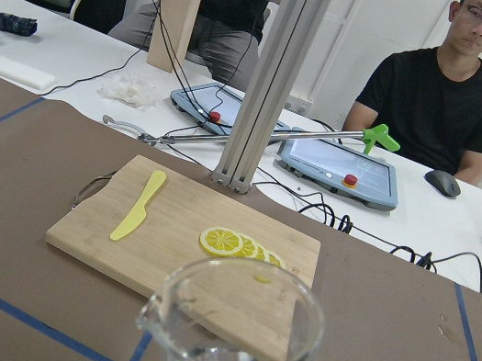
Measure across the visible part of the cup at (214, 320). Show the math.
Physical size ~ 6.9 cm
Edge pixels: (137, 320), (323, 320)
Apparent size = 323 - 137 = 186 px
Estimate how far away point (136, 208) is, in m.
0.600
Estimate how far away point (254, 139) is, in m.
0.672
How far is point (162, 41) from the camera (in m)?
1.328
